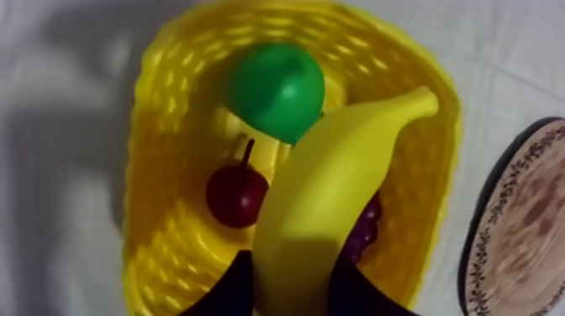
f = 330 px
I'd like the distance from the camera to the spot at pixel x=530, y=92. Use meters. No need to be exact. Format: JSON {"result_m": 0.30}
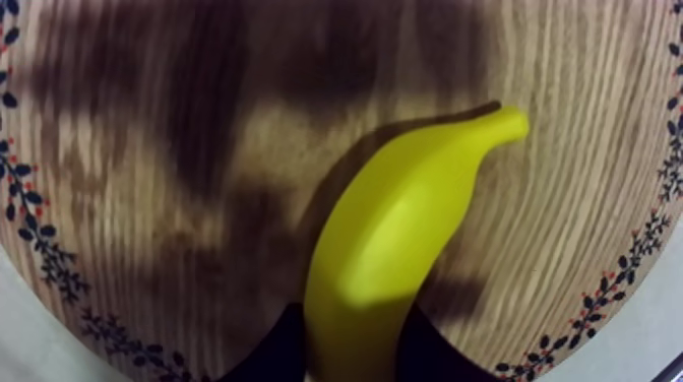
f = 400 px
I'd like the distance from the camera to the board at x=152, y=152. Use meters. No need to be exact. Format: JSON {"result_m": 0.12}
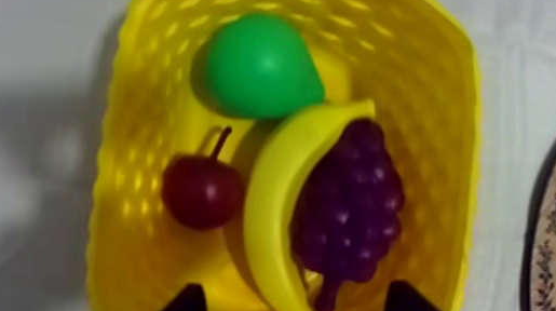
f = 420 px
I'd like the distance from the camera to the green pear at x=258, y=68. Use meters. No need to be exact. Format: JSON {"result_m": 0.25}
